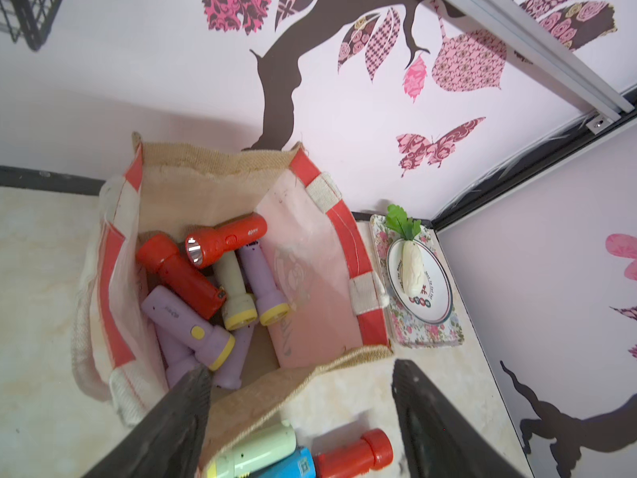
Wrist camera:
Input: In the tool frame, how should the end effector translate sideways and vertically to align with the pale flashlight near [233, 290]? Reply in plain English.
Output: It's 3.6 in to the left and 5.9 in down.
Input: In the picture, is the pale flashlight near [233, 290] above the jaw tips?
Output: Yes.
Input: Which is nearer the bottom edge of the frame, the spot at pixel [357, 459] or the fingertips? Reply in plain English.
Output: The spot at pixel [357, 459] is nearer the bottom of the frame than the fingertips.
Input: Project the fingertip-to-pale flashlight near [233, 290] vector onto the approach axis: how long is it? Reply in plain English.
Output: Approx. 9.2 in.
